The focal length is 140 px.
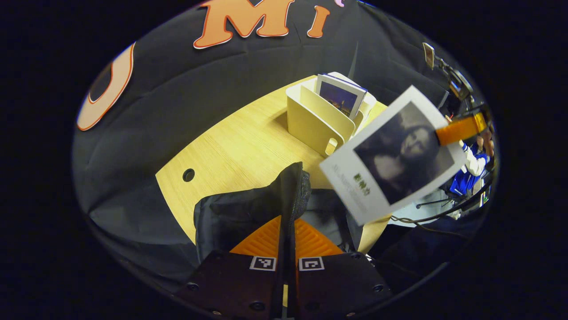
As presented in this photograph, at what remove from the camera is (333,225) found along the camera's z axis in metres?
0.32

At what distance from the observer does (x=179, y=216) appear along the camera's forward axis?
34.5 cm

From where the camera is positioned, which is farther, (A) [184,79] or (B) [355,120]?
(B) [355,120]

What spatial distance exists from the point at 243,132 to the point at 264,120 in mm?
104

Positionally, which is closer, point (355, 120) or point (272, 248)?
point (272, 248)

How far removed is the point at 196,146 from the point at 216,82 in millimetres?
279

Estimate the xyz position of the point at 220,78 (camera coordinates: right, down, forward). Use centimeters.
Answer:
(-20.8, -32.6, 36.1)

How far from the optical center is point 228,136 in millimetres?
502

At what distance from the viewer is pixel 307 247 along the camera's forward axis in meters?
0.09

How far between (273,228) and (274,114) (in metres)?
0.53

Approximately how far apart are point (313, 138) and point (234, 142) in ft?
0.91

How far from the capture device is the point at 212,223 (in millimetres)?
292

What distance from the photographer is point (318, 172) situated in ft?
1.44

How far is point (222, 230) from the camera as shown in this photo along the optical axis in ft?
0.95

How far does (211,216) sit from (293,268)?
30.8cm

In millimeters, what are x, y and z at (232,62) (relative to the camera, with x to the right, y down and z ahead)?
(-165, -380, 331)

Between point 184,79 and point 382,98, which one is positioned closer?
point 184,79

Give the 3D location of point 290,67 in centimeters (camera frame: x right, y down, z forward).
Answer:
(3.6, -52.8, 53.4)

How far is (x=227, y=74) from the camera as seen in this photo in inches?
14.38

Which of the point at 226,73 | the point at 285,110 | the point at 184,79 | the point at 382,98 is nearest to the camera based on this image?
the point at 184,79

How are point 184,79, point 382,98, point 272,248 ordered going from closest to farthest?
point 272,248, point 184,79, point 382,98

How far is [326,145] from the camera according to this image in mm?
409

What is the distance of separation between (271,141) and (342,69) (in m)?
0.99
